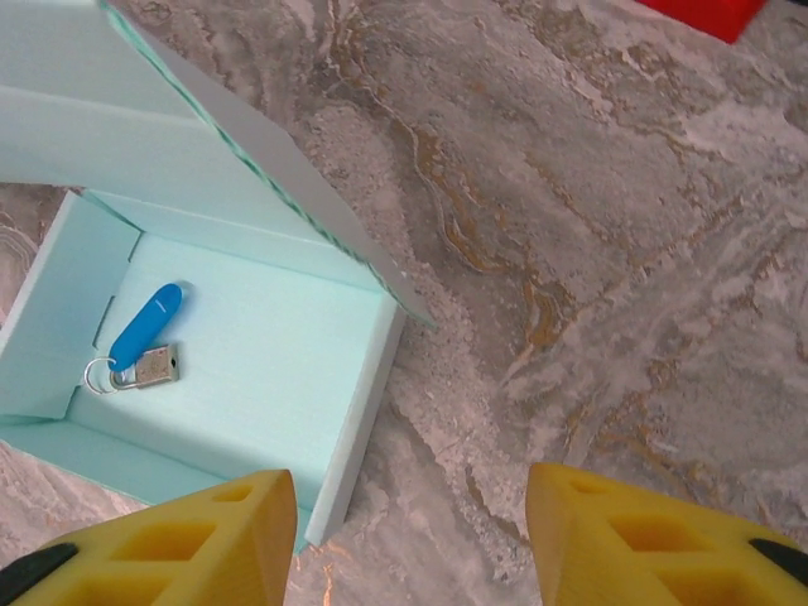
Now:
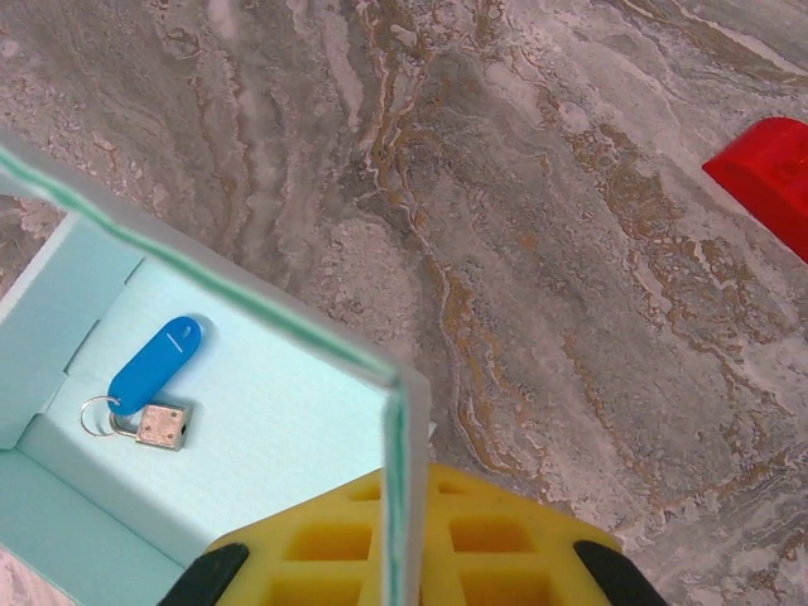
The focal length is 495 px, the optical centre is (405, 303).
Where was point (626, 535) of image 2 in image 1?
[615, 295]
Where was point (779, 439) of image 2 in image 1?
[732, 186]
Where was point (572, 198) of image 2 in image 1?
[507, 44]
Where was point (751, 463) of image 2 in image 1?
[712, 212]
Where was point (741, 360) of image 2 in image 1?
[684, 132]
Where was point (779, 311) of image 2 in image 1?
[708, 85]
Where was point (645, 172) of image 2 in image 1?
[566, 7]
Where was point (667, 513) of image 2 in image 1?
[646, 269]
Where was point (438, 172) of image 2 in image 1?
[389, 53]
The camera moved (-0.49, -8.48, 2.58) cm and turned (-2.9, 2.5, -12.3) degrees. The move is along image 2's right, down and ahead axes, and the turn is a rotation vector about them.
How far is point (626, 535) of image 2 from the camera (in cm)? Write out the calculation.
Match in image 1: (615, 295)
Lens distortion: small
Without the rotation = (615, 295) rotated by (2.9, -2.5, 12.3) degrees = (590, 312)
Disparity in y = 312 - 535 = -223 px
Pixels from centre = 312 - 303 = 9 px
Depth = (focal length * move down - pixels from centre * move ahead) / disparity = (495 * (-8.48) - 9 * 2.58) / (-223) = (-4197.6 - 23.22) / (-223) = -4220.82 / (-223) = 18.9 cm
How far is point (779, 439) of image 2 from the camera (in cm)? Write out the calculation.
Match in image 1: (732, 186)
Lens distortion: small
Without the rotation = (732, 186) rotated by (2.9, -2.5, 12.3) degrees = (724, 232)
Disparity in y = 232 - 439 = -207 px
Pixels from centre = 232 - 303 = -71 px
Depth = (focal length * move down - pixels from centre * move ahead) / disparity = (495 * (-8.48) - (-71) * 2.58) / (-207) = (-4197.6 - (-183.18)) / (-207) = -4014.42 / (-207) = 19.4 cm
